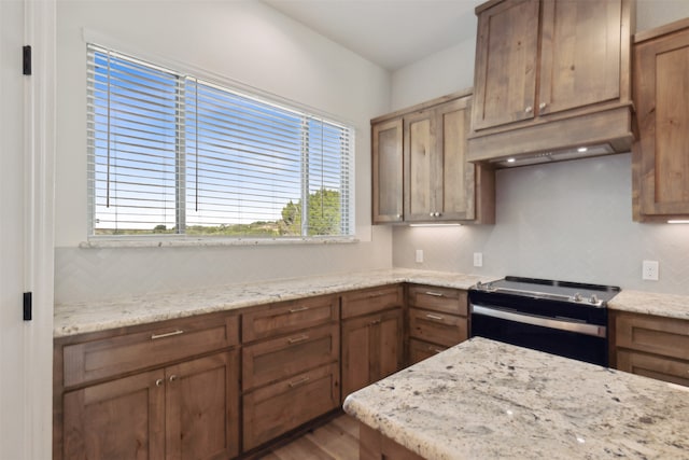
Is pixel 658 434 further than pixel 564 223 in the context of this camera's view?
No

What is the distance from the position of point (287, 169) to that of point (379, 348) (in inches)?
61.6

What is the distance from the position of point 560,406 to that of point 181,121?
2342 mm

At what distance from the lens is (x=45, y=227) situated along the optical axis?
1285 millimetres

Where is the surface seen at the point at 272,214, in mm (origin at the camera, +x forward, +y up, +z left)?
(2711, 116, 553)

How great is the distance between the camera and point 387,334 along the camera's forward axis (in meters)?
2.72

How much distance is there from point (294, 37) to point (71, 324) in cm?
248

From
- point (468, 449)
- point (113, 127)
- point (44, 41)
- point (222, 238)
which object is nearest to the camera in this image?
point (468, 449)

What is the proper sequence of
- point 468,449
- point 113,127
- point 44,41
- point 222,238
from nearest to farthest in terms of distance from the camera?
1. point 468,449
2. point 44,41
3. point 113,127
4. point 222,238

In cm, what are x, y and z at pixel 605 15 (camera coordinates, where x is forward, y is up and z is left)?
(200, 122, -149)

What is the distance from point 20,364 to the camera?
4.07 feet

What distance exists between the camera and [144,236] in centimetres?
207

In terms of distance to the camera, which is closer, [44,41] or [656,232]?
[44,41]

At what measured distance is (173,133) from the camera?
218 centimetres

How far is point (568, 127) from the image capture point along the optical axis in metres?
2.09

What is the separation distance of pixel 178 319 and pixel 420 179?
2177mm

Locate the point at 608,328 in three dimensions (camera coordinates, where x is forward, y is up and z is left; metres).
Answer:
(1.91, -0.53, -1.44)

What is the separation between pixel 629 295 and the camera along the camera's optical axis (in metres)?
2.14

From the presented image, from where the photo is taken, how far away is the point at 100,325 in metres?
1.44

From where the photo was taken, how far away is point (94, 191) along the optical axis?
74.7 inches

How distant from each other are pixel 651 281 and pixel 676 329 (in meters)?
0.63

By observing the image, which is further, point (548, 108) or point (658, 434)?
point (548, 108)

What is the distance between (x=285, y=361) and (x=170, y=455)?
2.29 ft
